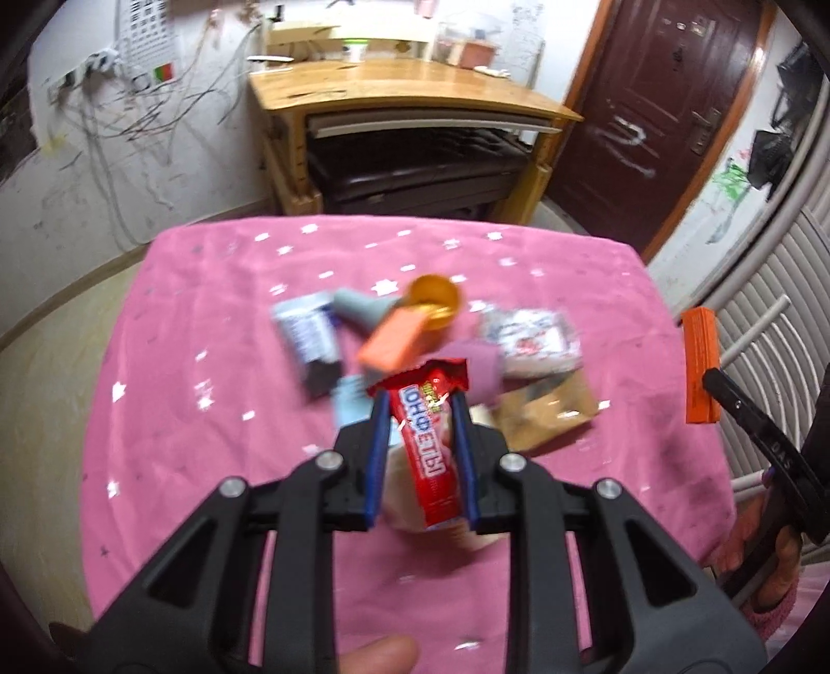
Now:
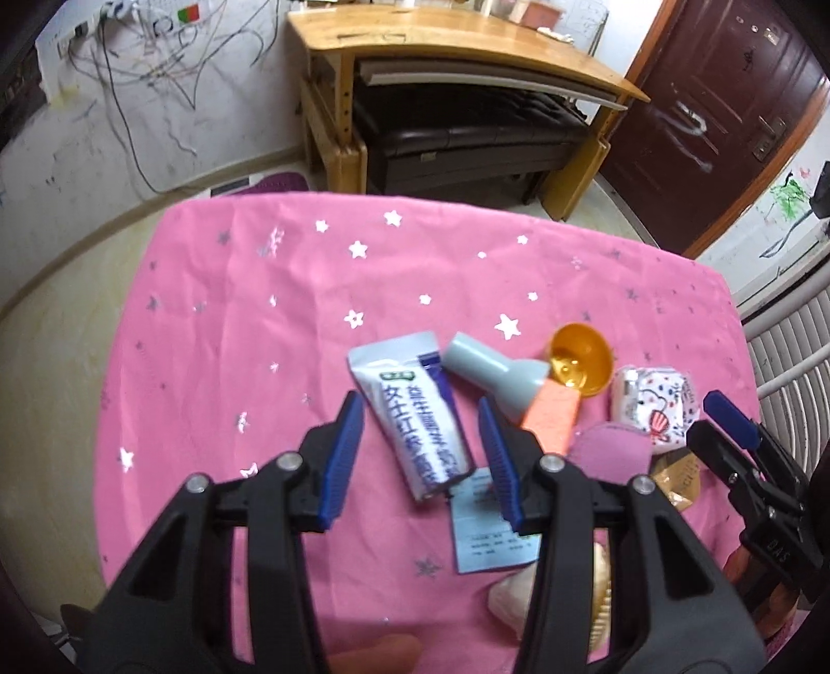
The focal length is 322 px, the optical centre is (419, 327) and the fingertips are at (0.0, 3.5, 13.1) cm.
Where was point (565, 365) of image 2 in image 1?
[431, 309]
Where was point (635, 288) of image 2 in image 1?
[512, 257]
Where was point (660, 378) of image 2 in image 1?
[528, 313]
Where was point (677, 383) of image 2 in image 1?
[547, 316]
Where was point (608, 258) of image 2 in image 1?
[485, 239]
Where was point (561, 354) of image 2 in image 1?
[424, 298]
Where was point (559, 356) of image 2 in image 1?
[424, 302]
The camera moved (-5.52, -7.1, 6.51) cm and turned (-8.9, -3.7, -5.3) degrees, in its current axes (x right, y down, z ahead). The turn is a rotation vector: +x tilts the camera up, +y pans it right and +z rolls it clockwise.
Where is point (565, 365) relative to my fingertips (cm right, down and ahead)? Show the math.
In image 1: (431, 309)
Lens distortion: too large to triangulate
Depth ≈ 16.4 cm
Right of the camera ≈ 8.1 cm
Down from the camera ≈ 2.1 cm
From the fingertips = (right, down, depth) − fingertips = (8.1, 2.1, 16.4) − (0.0, 3.5, 13.1) = (8.1, -1.4, 3.3) cm
Between the fingers? no
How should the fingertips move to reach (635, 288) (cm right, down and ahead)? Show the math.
In image 1: (512, 257)
Lens distortion: too large to triangulate
Depth ≈ 21.3 cm
Right of the camera ≈ 17.2 cm
Down from the camera ≈ -3.2 cm
From the fingertips = (right, down, depth) − fingertips = (17.2, -3.2, 21.3) − (0.0, 3.5, 13.1) = (17.2, -6.7, 8.2) cm
Between the fingers? no
